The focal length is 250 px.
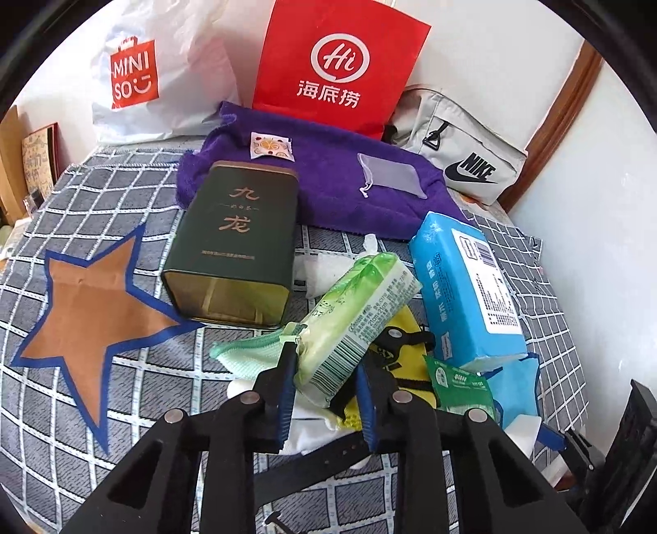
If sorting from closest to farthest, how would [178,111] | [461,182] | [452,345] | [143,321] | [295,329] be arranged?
[295,329] → [143,321] → [452,345] → [178,111] → [461,182]

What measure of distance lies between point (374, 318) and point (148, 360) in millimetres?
153

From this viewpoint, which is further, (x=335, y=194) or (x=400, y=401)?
(x=335, y=194)

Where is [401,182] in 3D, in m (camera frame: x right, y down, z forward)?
(0.117, -0.156, 0.350)

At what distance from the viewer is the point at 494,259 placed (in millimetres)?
231

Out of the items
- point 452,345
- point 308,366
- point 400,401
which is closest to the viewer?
point 400,401

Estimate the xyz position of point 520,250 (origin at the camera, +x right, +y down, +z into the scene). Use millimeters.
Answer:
(420, -76, 419)

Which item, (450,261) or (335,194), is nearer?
(450,261)

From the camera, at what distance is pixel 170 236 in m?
0.195

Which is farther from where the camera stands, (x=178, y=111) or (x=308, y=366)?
(x=178, y=111)

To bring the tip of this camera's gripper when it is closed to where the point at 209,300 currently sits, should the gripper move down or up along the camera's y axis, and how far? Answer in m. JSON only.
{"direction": "up", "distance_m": 0.026}

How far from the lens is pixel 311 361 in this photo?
0.345ft

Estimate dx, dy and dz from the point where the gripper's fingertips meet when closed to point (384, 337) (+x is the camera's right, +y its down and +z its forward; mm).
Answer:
(43, 2, 41)

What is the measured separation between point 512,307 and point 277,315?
0.220 metres

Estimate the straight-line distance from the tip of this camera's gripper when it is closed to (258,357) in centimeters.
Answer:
4.4

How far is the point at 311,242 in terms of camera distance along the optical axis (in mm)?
242

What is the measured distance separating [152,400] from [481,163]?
0.592 m

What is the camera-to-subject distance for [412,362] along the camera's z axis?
0.165 metres

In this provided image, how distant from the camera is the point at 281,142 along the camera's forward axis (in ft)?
1.082

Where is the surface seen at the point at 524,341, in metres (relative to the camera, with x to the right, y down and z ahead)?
(0.193, 0.054, 0.182)

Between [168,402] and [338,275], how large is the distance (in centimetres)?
16.2

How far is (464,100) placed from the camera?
323 mm

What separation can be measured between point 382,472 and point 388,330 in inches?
4.25

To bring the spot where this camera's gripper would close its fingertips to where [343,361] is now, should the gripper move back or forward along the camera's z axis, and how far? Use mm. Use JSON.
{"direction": "back", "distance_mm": 25}

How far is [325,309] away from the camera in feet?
0.365

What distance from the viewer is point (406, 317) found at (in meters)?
0.193

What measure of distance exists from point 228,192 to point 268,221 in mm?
41
